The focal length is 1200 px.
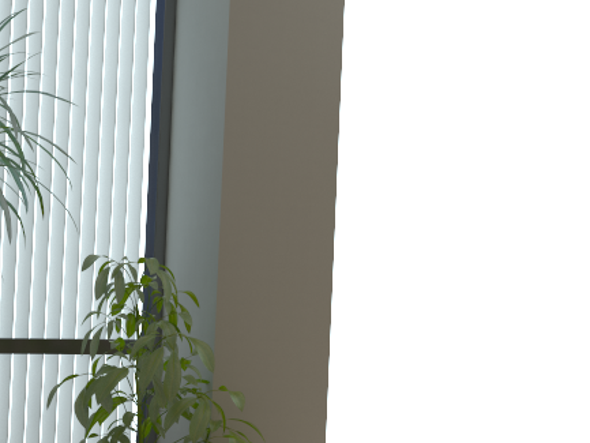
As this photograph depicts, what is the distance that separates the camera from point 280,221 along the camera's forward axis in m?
5.81

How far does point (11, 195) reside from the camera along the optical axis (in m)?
6.25

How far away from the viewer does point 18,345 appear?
6175 mm

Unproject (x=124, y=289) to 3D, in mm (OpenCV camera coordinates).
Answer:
(-744, 299, 5259)

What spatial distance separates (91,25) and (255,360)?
2053mm

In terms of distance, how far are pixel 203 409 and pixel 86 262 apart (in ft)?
2.73

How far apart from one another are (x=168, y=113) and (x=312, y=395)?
5.68 feet

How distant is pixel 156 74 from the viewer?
259 inches

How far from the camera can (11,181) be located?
246 inches

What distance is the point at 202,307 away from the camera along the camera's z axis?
19.2 ft

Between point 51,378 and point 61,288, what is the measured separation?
48 cm

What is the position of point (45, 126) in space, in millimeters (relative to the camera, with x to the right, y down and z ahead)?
(-1306, -498, 6327)

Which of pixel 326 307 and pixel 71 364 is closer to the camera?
pixel 326 307

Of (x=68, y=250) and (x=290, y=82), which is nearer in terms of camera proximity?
(x=290, y=82)

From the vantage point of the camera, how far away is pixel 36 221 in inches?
249

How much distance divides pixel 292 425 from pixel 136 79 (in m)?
2.08

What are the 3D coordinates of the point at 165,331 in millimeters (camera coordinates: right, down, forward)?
(-573, 490, 5326)

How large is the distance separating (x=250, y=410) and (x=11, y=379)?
138 centimetres

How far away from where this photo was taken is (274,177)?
19.0 feet

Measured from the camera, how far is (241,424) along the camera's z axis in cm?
572

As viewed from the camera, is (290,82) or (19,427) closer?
(290,82)
